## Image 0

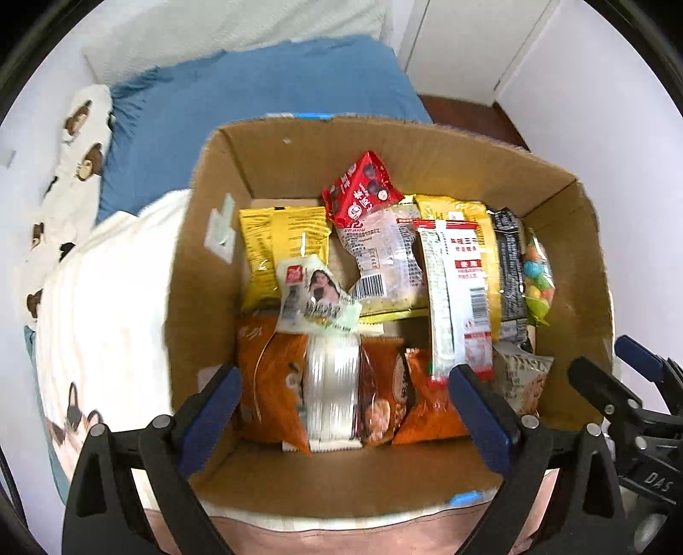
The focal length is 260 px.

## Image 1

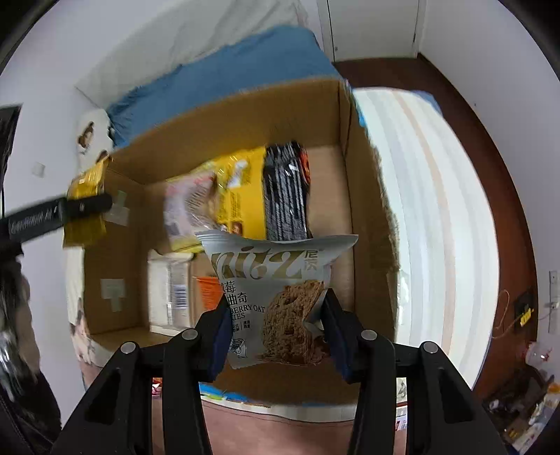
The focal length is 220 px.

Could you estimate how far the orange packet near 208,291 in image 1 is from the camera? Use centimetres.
It's about 24.8 cm away.
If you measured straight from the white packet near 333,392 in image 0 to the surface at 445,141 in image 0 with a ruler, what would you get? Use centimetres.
Looks like 20.3 cm.
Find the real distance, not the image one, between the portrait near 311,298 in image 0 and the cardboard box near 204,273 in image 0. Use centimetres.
They're about 7.5 cm apart.
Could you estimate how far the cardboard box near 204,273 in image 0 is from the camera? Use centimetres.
Depth: 15.3 cm.
